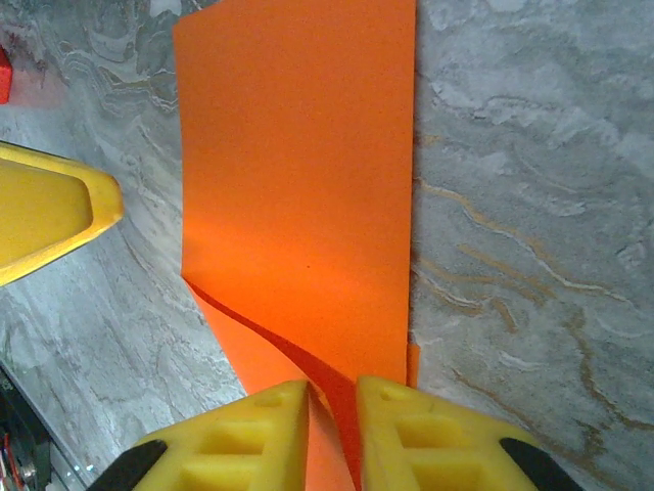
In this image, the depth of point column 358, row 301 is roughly 11.3 cm.
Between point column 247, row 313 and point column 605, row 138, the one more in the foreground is point column 605, row 138.
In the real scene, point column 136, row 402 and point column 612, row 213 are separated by 22.9 cm, point to point.
